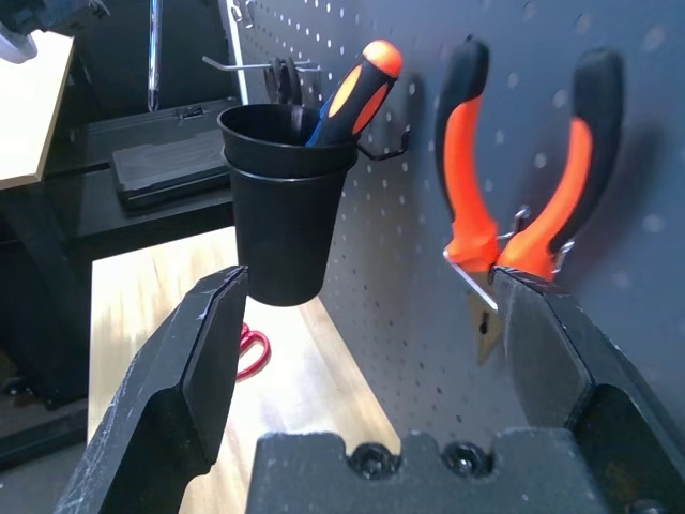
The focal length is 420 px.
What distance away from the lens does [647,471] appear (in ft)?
0.222

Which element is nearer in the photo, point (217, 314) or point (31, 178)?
point (217, 314)

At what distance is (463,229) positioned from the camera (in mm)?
171

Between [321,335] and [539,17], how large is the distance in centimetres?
43.6

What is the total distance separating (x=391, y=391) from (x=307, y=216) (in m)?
0.232

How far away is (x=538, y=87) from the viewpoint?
163 mm

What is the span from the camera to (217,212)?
99.7 centimetres

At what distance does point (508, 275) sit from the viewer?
11.5 centimetres

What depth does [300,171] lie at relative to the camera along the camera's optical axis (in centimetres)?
22.8

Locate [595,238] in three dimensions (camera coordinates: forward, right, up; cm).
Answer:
(15.7, 9.6, 0.6)

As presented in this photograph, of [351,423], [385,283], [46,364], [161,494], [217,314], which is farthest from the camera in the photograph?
[46,364]

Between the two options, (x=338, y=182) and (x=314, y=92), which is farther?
(x=314, y=92)

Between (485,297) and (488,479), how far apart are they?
13.4cm

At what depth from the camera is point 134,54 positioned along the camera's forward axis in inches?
52.78

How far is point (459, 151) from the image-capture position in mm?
151

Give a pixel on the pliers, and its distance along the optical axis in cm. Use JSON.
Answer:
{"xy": [466, 177], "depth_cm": 15.8}

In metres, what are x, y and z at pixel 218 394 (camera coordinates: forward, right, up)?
(0.095, -0.027, -0.031)

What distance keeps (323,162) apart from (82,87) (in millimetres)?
1440
